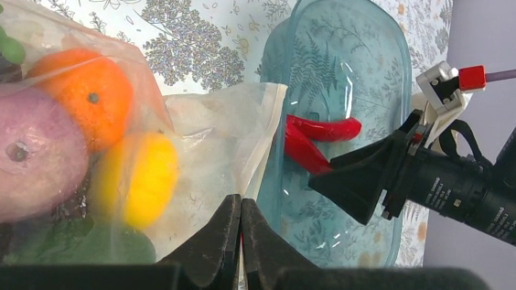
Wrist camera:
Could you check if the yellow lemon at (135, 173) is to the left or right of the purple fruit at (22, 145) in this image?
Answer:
right
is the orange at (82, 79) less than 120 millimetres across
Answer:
yes
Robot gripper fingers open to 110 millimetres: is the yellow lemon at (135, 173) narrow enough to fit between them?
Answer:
yes
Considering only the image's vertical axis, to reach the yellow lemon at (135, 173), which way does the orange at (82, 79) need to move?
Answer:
down
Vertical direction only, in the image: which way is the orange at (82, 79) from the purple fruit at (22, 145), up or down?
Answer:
up
